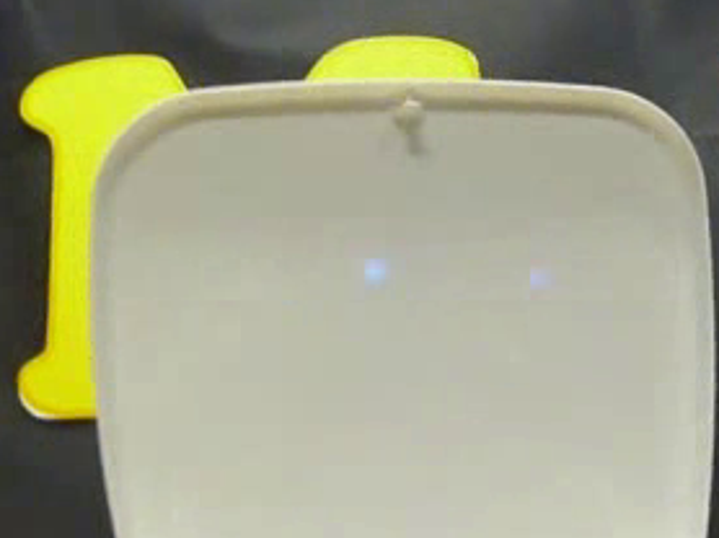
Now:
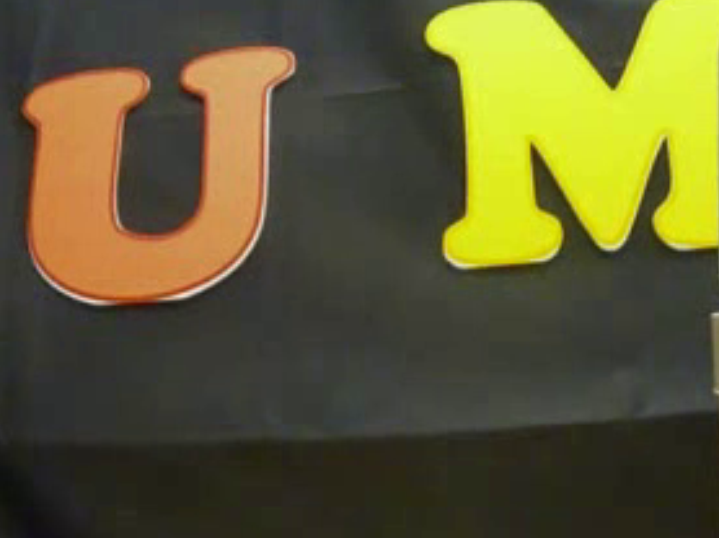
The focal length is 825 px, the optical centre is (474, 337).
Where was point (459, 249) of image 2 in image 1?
[34, 392]
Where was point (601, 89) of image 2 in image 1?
hidden
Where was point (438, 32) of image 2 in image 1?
[35, 99]
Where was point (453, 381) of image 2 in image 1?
out of view
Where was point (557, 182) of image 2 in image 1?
hidden
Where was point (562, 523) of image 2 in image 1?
out of view
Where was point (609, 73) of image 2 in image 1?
hidden
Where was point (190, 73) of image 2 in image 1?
out of view
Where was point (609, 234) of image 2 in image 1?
hidden
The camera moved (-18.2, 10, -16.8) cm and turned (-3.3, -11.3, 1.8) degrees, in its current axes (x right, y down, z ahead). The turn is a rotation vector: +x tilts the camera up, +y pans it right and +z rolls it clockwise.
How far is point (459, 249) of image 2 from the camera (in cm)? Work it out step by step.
Match in image 1: (34, 392)
Lens distortion: too large to triangulate
Depth: about 69.2 cm
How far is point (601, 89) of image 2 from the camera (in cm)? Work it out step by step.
Match in image 1: hidden, so can't triangulate
Depth: about 70.2 cm
